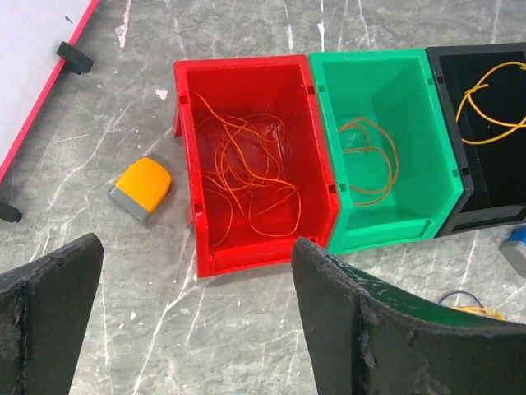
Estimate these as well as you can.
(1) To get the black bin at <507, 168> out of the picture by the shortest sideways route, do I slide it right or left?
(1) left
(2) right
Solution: (2)
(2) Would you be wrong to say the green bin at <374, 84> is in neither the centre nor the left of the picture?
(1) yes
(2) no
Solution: (2)
